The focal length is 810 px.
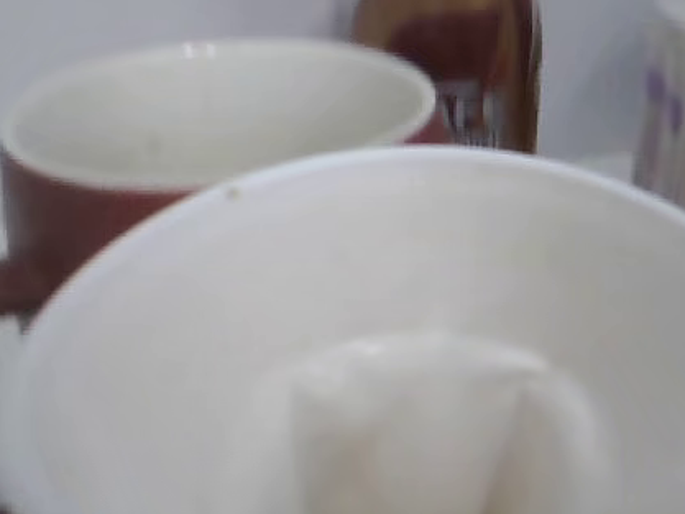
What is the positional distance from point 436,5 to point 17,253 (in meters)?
0.126

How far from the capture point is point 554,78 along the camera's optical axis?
32.8cm

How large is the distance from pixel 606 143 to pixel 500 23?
15.0 cm

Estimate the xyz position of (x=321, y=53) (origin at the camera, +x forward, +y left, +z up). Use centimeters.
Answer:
(17.5, 0.4, 4.4)

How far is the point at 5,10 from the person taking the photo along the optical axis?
28.4cm

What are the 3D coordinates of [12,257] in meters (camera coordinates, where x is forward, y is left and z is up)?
(0.135, 0.053, 0.000)

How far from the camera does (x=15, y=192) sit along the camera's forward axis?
0.434 feet

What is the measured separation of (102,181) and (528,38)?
138 mm

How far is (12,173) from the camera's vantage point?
0.437ft

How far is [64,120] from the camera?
0.161 meters

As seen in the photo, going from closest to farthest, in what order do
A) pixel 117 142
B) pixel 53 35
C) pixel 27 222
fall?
pixel 27 222, pixel 117 142, pixel 53 35

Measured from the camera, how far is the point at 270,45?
179mm

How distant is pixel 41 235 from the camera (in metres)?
0.126

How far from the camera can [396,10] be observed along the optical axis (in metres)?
0.215

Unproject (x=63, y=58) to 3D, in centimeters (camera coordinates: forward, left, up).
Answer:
(29.4, 9.7, 6.9)

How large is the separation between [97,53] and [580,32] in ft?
0.603

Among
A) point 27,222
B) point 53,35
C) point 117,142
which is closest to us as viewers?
point 27,222

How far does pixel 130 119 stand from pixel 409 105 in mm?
60

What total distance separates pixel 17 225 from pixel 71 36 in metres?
0.178

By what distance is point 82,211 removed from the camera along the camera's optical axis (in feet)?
0.390

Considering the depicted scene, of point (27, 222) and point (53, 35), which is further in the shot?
point (53, 35)

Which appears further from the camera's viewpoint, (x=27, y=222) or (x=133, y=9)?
(x=133, y=9)

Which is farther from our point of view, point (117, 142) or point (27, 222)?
point (117, 142)
